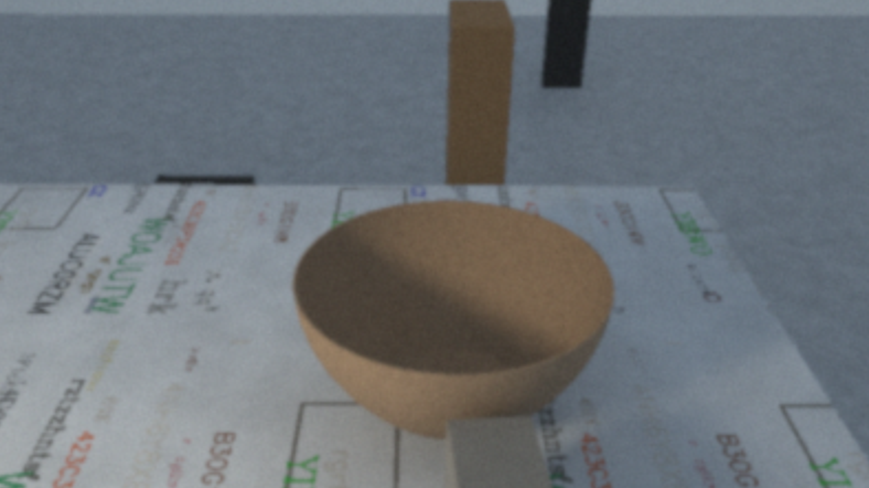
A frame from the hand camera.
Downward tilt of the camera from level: 30 degrees
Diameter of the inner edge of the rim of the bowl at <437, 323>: 15.8 centimetres
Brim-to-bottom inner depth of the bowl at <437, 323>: 7.6 centimetres
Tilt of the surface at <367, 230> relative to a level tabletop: 81 degrees
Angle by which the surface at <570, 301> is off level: 65 degrees
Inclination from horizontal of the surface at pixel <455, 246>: 69 degrees
